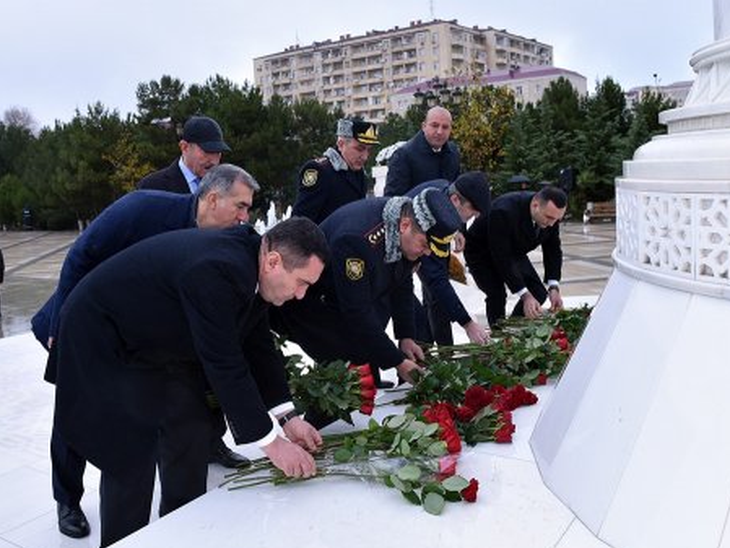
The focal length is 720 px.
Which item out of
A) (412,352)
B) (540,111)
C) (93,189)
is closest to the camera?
(412,352)

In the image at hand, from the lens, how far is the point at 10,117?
7445 cm

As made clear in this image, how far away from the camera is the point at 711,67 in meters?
2.55

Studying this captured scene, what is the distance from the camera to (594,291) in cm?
1158

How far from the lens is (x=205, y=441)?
307cm

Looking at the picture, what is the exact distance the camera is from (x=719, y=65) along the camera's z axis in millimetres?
2477

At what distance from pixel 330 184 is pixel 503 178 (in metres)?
28.2

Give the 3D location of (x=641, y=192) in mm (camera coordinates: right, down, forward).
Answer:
(980, -289, 2550)

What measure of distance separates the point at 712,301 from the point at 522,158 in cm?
3162

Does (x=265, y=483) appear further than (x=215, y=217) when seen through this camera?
No

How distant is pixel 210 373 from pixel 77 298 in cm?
67

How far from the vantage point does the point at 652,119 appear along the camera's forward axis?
97.7ft

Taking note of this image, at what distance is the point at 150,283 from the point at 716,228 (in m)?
1.97

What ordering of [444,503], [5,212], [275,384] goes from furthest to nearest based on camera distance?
[5,212] > [275,384] > [444,503]

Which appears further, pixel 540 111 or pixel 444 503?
pixel 540 111

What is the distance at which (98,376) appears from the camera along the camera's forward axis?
2813 mm

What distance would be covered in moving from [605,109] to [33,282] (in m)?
24.6

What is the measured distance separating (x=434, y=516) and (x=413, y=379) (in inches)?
51.6

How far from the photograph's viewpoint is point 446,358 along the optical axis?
4231 mm

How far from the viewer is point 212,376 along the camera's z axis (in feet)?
8.58

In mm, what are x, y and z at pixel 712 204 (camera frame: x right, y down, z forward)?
(1064, -214, 2204)

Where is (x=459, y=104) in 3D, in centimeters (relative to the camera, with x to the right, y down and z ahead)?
(428, -768, 3234)
